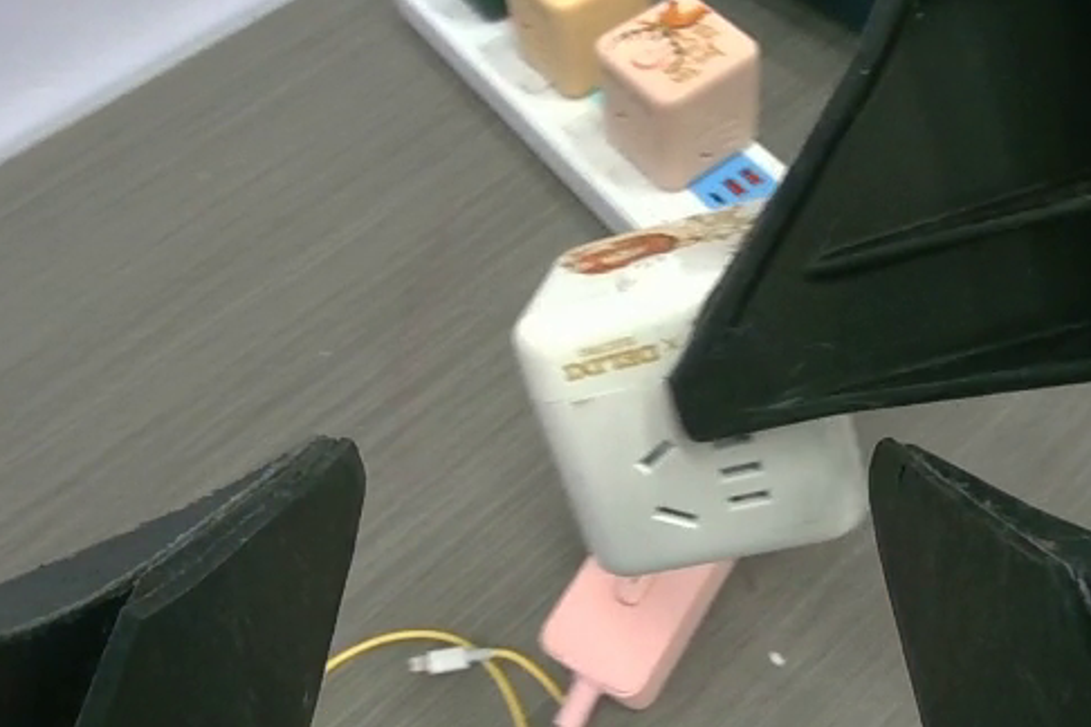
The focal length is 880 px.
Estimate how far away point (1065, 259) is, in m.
0.125
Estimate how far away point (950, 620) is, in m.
0.115
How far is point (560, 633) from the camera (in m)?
0.316
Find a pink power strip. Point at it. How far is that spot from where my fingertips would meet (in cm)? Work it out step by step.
Where the fingertips would meet: at (615, 467), depth: about 14.9 cm
Pink power strip: at (620, 633), depth: about 31.2 cm
Forward = object depth - fingertip depth = 31.2 - 14.9 = 16.3 cm
Right of the fingertips: about -0.2 cm
Down from the fingertips: about 7.9 cm
Straight-line distance = sqrt(forward^2 + right^2 + down^2) = sqrt(16.3^2 + (-0.2)^2 + 7.9^2) = 18.1 cm
